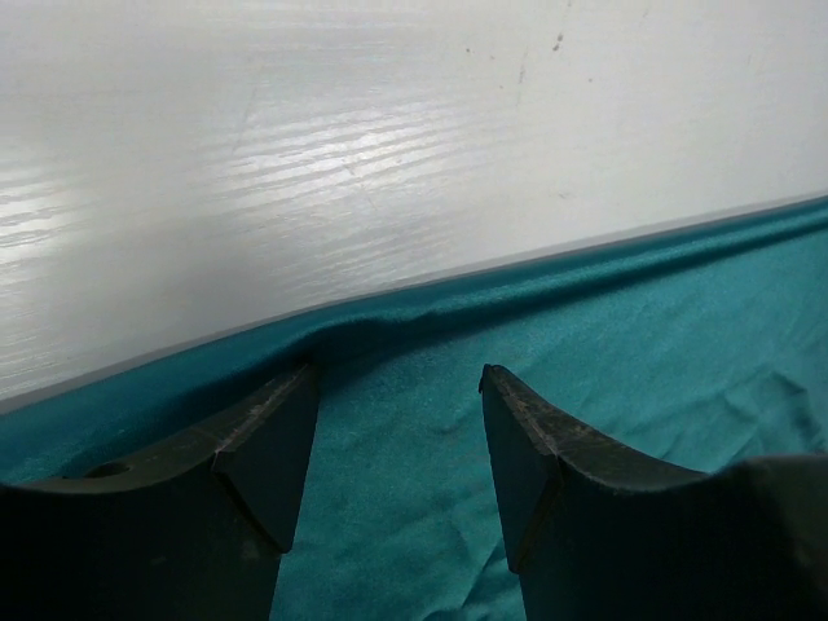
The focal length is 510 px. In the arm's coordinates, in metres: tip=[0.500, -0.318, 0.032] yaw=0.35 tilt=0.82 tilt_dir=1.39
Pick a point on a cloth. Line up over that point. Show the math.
Cloth: pixel (682, 342)
Where the gripper would land: (378, 360)
Error right in the picture ≈ 0.155 m
Error up in the picture ≈ -0.014 m, after correcting for the viewing angle (in raw pixels, the point is above the landing spot)
Picture right, in the arm's axes = (cos(yaw), sin(yaw)) = (cos(0.35), sin(0.35)) = (0.939, 0.343)
Picture up, in the arm's axes = (-sin(yaw), cos(yaw)) = (-0.343, 0.939)
Move = error right × picture right + error up × picture up = 0.155 × (0.939, 0.343) + (-0.014) × (-0.343, 0.939) = (0.150, 0.040) m
New position = tip + move = (0.500, -0.318) + (0.150, 0.040) = (0.650, -0.278) m
Distance to move = √(0.150² + 0.040²) = 0.155 m
Already lined up (within 0.02 m)? 0.155 ≥ 0.02, so no
